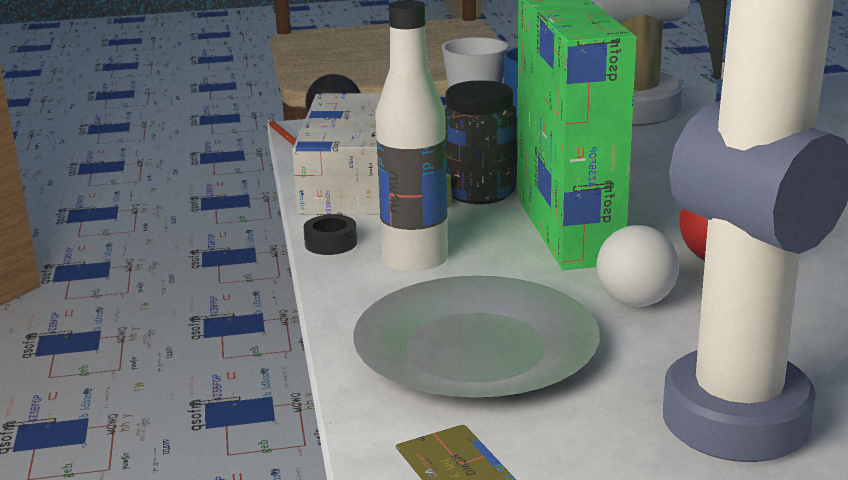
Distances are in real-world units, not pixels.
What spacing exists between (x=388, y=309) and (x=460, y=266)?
0.398 ft

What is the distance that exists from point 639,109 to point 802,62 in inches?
26.76

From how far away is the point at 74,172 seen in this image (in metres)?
2.986

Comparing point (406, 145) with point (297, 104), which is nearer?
point (406, 145)

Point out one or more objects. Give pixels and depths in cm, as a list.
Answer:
- ball (637,265): 94.4 cm
- box (338,156): 114.4 cm

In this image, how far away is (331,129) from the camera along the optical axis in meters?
1.188

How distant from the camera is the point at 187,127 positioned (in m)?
3.271

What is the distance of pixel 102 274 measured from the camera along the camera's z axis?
245.6 cm

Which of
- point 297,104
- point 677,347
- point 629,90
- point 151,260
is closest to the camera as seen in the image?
point 677,347

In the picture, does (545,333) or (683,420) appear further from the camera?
(545,333)

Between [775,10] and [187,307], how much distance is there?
178.2 cm

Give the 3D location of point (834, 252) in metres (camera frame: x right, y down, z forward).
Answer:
(0.367, 0.011, 1.065)

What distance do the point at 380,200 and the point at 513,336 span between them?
0.628 feet

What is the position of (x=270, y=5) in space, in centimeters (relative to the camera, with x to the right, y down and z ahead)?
(-58.1, -88.7, 450.6)

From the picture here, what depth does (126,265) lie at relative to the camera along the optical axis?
8.175 ft

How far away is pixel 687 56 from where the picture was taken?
3757 mm

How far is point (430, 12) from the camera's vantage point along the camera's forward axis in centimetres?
434.9

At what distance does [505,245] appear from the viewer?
1097 millimetres
